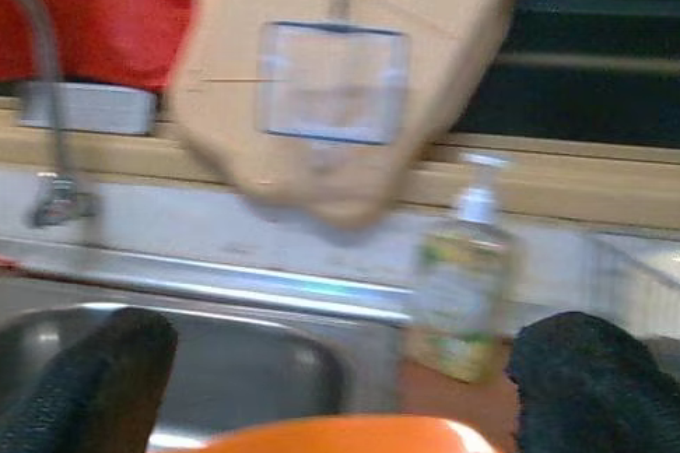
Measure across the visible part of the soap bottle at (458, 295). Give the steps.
Actual size ≈ 17.7 cm
Endpoints: (442, 370), (488, 157)
Apparent size = √((488 − 442)² + (370 − 157)²) = 218 px
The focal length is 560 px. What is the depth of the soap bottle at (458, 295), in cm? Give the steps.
Distance from the camera = focal length × actual size ÷ apparent size = 560 × 17.7 ÷ 218 = 45.5 cm
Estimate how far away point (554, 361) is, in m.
0.08
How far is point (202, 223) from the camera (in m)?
0.63
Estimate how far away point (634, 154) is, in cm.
56.7
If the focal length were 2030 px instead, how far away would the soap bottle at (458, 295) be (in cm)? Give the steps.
Distance from the camera = focal length × actual size ÷ apparent size = 2030 × 17.7 ÷ 218 = 164.8 cm
